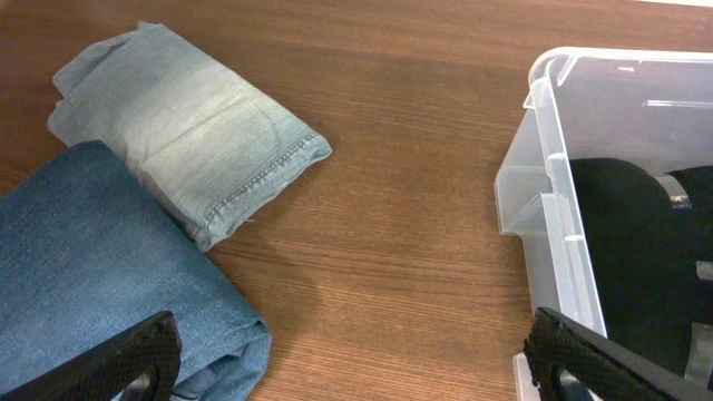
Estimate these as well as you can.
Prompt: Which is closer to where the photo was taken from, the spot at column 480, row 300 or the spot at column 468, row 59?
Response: Going with the spot at column 480, row 300.

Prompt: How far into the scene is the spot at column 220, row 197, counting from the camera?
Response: Estimated at 0.303 metres.

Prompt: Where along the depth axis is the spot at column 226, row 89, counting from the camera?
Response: Close to 0.368 metres.

